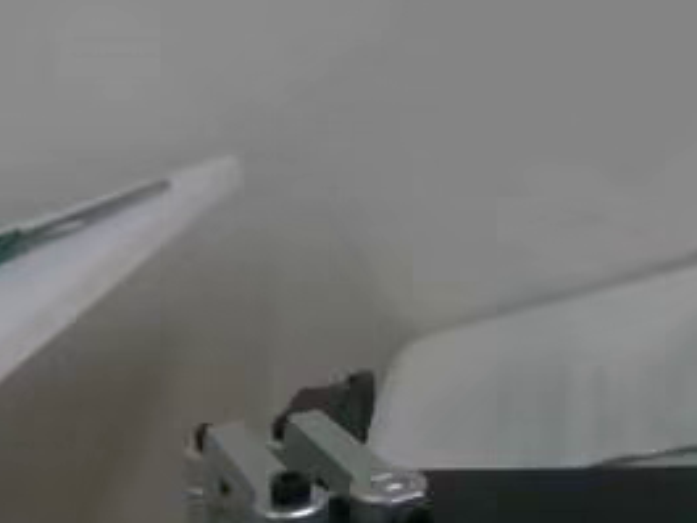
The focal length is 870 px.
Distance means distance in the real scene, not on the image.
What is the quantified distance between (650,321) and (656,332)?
0.020 metres

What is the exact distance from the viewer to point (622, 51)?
0.623 metres

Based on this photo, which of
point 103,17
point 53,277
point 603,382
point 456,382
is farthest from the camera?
point 103,17

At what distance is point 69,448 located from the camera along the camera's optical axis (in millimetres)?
902

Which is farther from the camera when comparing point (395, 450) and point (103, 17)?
point (103, 17)

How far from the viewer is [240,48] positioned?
27.16 inches

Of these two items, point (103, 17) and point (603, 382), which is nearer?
point (603, 382)

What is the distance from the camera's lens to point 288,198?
735 mm

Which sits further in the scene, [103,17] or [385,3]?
[103,17]

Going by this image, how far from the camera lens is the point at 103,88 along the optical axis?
2.388 feet

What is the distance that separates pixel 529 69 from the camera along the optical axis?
645 mm

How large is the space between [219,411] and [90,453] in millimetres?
144

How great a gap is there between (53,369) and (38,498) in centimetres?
15.7

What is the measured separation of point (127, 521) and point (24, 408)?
150 millimetres

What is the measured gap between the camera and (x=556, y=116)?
656 mm

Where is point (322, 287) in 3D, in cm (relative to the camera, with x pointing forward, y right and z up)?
(76.4, -1.9, -2.1)

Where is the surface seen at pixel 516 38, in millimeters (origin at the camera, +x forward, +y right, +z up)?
(638, 128, 170)

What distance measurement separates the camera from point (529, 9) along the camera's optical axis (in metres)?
0.627

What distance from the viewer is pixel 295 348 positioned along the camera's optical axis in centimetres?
79.6

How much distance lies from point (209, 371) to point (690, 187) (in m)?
0.457

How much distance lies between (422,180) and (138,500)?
1.463ft

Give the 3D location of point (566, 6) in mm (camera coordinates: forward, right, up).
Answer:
(620, 164, 191)

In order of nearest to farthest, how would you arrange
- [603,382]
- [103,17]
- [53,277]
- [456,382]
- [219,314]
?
[53,277]
[603,382]
[456,382]
[103,17]
[219,314]
